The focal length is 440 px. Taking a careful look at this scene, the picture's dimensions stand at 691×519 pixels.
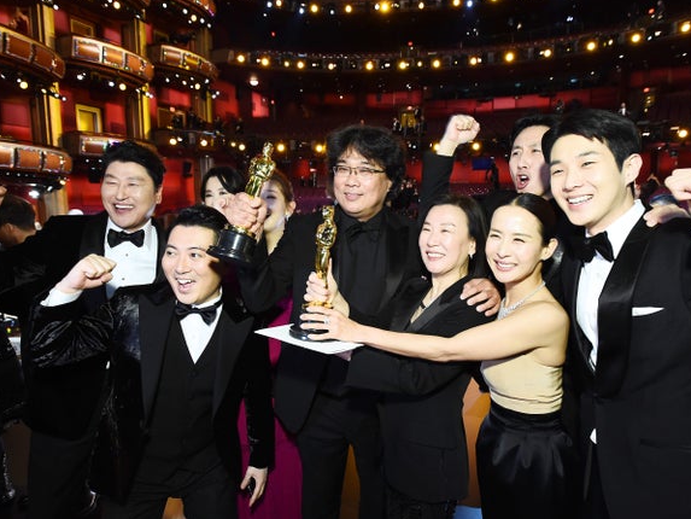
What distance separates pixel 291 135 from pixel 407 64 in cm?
638

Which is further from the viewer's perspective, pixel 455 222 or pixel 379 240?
pixel 379 240

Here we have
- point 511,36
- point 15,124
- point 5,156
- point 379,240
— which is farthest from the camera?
point 511,36

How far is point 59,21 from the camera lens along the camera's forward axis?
1411 centimetres

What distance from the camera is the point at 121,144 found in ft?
7.53

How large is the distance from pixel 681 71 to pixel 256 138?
61.8 feet

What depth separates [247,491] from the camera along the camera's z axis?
212 centimetres

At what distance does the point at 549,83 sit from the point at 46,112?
2024 centimetres

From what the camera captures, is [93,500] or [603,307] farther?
[93,500]

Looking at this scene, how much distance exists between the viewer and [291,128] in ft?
75.7

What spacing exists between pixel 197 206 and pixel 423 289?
3.38 feet

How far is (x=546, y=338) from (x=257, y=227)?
3.84 feet

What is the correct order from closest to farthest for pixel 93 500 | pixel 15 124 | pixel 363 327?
1. pixel 363 327
2. pixel 93 500
3. pixel 15 124

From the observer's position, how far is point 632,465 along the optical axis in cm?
129

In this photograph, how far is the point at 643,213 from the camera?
1407 mm

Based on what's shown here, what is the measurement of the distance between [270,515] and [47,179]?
12.7m

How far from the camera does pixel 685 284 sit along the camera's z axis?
1.18 meters

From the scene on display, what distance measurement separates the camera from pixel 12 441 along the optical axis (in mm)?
4051

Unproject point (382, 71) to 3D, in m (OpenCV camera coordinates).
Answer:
(1.77, -8.75, 20.73)

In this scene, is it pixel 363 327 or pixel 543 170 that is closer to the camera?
pixel 363 327

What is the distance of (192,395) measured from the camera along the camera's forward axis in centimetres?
183

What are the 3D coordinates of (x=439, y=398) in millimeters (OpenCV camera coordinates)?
(375, 553, 1740)

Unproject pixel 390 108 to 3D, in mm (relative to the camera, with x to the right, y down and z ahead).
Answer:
(2485, -8328, 24409)
